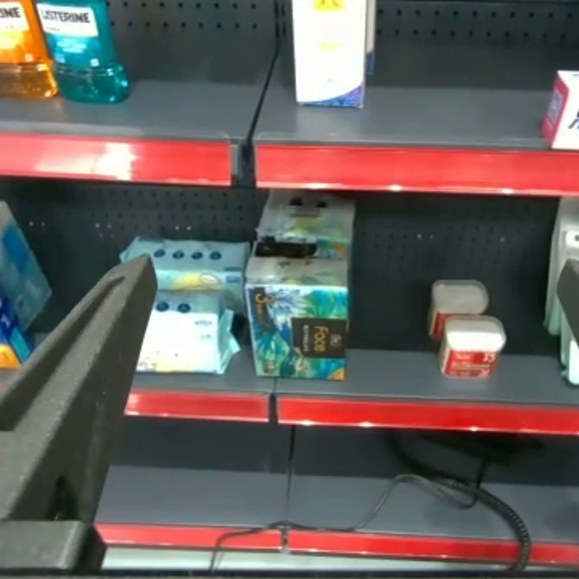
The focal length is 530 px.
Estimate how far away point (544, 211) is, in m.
0.868
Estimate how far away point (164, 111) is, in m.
0.532
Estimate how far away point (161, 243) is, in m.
0.850
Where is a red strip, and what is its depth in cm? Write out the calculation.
Pixel: (18, 153)
Edges: (18, 175), (20, 132)
Size in pixels = √((20 − 18)² + (175 − 132)²) = 43 px
Physical size ≈ 4.1 cm
Depth = focal length × physical size ÷ size in pixels = 530 × 4.1 ÷ 43 = 50.5 cm
